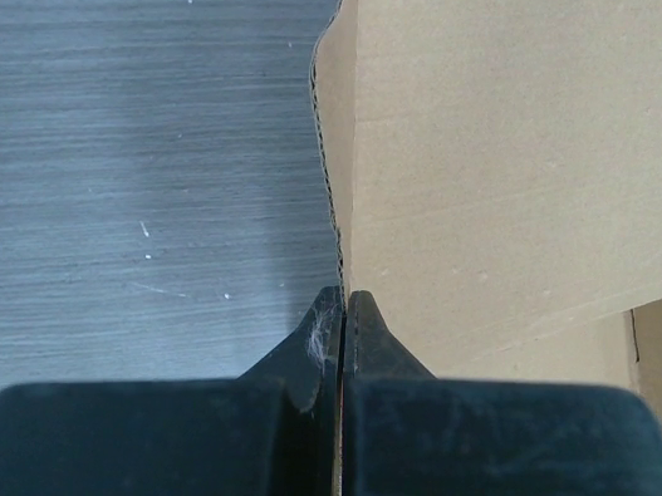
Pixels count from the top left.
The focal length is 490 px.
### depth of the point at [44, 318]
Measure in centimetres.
About 31.3 cm.

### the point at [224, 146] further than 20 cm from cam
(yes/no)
Yes.

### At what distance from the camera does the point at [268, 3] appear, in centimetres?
About 30.6 cm.

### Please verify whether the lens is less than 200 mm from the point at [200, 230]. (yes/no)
No.

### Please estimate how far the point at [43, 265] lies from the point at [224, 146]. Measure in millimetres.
About 135 mm.

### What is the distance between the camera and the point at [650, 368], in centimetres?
About 35.0 cm.

